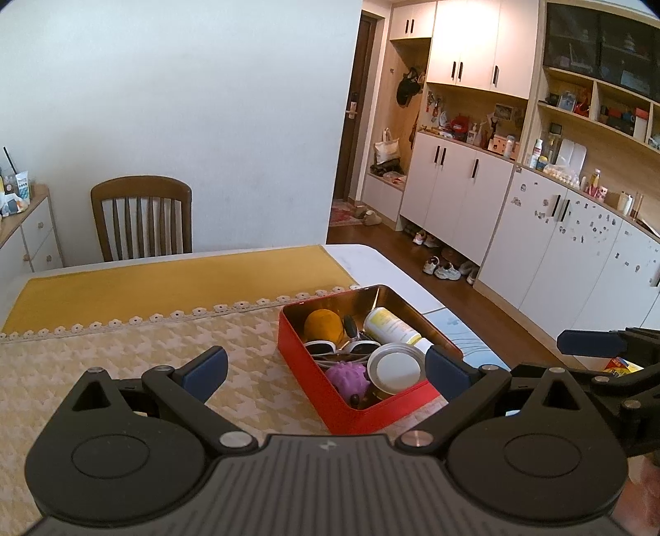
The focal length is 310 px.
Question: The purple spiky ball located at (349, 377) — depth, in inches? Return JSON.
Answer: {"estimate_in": 12.4}

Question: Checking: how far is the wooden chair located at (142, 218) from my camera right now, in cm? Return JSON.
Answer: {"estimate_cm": 103.9}

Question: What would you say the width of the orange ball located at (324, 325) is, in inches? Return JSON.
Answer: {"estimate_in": 1.9}

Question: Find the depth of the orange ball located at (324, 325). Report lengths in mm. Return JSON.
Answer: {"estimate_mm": 387}

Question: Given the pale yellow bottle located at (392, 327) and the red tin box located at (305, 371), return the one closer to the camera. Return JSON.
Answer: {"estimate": "red tin box"}

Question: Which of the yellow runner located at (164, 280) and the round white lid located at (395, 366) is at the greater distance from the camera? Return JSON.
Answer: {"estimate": "yellow runner"}

